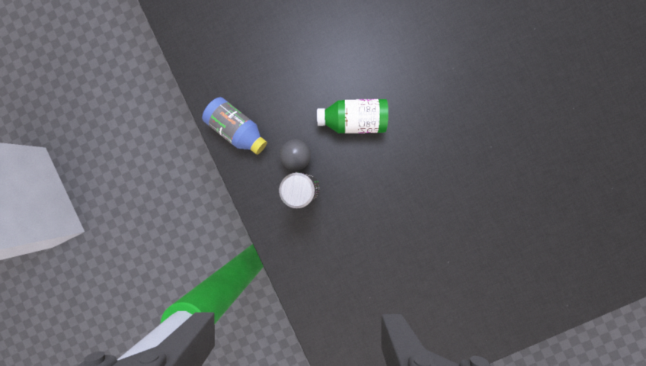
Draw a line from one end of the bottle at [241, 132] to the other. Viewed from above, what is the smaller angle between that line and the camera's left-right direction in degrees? 38
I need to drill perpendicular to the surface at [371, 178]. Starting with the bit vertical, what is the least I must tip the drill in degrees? 0
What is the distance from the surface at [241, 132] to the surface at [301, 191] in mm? 171
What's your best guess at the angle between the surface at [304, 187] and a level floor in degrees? 0
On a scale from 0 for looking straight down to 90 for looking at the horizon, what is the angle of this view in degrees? 3
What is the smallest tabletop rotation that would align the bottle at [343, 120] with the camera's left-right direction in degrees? 1
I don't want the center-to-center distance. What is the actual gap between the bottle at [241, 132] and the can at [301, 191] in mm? 82
